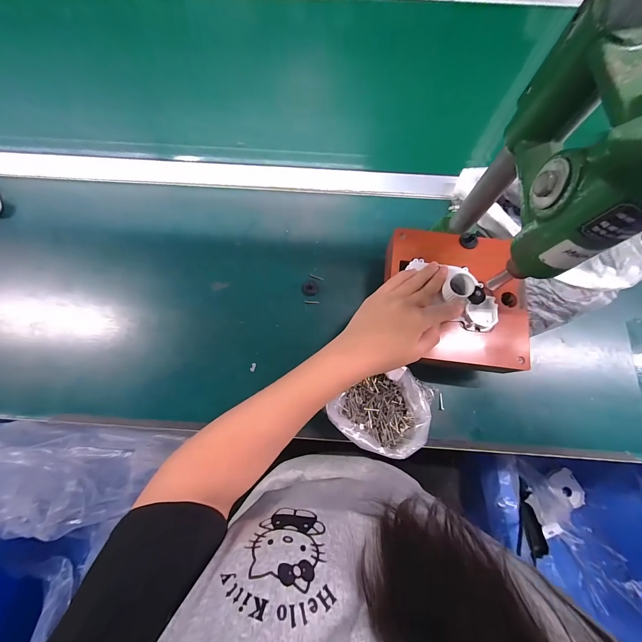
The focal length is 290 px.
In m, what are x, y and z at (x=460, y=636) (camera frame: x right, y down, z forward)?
(0.085, 0.192, 0.176)

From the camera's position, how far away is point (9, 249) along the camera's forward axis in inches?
16.18

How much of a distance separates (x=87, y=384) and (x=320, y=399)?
308mm

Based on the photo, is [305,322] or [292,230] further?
[292,230]

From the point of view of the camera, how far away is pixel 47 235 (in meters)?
0.415

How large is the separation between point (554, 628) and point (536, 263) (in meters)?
0.226

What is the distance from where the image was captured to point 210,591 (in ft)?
0.662

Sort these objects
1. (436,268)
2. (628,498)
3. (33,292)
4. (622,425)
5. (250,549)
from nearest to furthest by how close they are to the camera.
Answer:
(250,549), (436,268), (622,425), (33,292), (628,498)

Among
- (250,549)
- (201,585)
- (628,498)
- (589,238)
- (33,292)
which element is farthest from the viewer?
(628,498)

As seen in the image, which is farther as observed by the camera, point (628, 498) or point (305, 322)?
point (628, 498)

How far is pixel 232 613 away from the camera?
18.8cm

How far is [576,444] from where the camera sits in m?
0.349

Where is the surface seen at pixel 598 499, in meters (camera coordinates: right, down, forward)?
(0.632, 0.405, 0.656)

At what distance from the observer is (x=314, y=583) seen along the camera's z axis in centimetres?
21.3

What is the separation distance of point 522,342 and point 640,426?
0.206 m

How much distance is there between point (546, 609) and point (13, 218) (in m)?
0.715

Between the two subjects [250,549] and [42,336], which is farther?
[42,336]

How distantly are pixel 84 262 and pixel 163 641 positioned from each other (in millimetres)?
427

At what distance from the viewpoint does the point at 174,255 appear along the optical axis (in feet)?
1.320

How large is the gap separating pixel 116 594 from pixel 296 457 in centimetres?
28.4

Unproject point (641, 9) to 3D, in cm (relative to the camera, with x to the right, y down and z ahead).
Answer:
(17.5, -17.1, 15.8)

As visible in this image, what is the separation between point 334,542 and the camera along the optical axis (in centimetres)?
24.7

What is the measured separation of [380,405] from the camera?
1.094 feet
